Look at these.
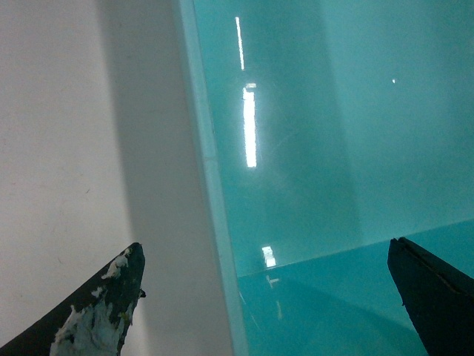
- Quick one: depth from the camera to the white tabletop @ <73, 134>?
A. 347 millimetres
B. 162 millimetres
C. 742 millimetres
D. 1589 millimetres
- B
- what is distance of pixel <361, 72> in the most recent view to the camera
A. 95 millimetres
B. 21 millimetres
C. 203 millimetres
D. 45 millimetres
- C
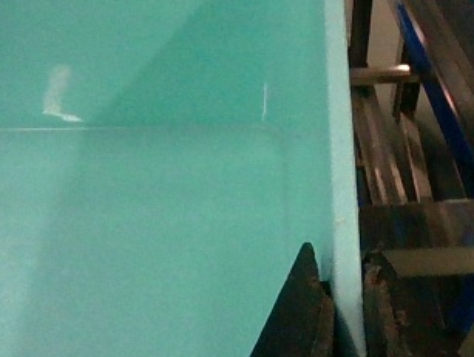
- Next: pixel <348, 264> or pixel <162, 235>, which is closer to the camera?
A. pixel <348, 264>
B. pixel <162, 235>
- A
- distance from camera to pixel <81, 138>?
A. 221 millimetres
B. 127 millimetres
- A
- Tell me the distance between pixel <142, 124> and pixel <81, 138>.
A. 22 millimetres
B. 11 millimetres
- A
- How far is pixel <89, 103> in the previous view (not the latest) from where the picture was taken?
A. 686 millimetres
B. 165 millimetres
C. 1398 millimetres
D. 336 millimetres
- B
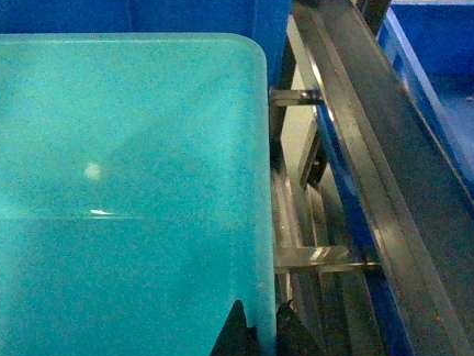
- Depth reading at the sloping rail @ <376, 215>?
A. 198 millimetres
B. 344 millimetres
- B
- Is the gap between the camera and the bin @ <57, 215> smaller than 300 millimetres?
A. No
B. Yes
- B
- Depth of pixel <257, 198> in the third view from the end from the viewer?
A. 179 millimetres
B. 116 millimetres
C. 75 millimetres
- A
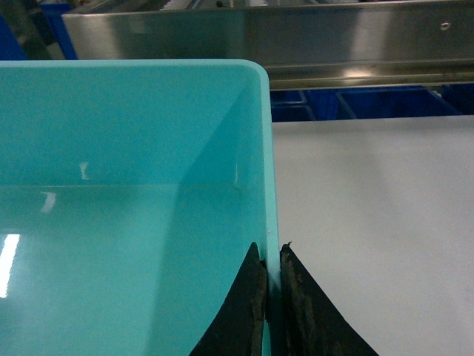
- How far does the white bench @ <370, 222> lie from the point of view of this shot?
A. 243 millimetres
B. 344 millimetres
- B
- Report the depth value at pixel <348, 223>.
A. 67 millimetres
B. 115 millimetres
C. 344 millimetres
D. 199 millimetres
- C
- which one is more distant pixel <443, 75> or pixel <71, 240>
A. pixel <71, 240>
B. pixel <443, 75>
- B
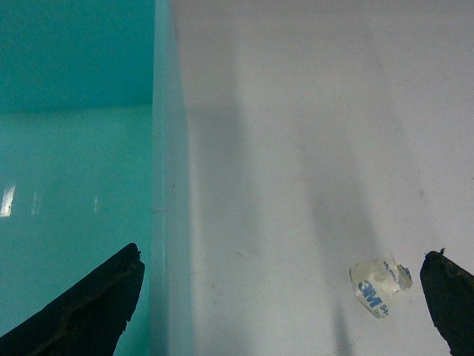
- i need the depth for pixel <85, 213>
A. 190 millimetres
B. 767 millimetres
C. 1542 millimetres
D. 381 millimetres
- A
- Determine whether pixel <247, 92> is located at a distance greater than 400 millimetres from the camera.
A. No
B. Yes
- A
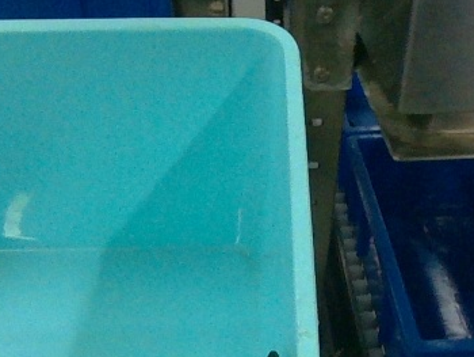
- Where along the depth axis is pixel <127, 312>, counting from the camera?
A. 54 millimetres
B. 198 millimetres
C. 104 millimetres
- B
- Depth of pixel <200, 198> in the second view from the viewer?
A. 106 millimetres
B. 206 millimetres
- B
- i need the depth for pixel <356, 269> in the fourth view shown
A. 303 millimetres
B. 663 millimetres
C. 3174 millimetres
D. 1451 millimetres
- A
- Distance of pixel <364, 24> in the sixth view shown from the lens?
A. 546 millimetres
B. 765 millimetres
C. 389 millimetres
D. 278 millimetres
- C
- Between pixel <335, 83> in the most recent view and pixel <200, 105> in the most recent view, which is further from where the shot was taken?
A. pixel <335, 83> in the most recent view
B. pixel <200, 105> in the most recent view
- A
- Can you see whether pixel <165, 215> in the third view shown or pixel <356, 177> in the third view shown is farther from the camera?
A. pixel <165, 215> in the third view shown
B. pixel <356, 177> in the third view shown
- B
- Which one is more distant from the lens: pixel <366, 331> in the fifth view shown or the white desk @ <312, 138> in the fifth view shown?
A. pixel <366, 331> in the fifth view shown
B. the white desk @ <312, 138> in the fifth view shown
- B
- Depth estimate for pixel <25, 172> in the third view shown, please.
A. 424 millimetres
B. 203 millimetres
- B
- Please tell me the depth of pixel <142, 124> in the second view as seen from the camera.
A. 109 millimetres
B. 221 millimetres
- B
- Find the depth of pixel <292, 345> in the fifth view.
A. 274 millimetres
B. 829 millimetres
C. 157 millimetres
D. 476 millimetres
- C
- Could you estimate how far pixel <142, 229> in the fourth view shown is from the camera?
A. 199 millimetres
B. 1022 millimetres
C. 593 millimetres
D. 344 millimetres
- A
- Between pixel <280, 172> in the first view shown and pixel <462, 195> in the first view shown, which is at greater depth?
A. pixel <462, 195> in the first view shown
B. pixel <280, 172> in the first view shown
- A
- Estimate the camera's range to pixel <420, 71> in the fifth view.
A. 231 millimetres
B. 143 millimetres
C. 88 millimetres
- A
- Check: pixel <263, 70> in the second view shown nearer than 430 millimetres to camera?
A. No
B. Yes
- B
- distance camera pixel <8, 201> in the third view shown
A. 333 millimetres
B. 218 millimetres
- B
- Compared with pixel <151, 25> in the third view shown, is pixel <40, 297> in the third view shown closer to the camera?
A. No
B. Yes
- B
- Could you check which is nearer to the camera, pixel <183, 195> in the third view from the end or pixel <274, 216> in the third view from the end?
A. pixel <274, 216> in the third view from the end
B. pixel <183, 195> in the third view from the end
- A
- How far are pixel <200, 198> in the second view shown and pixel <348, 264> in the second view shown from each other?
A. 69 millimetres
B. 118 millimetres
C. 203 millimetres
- B
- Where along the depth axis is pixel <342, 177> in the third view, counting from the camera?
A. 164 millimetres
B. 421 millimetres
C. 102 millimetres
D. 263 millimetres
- B
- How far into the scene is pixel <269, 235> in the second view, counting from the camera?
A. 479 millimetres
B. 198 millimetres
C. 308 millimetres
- B
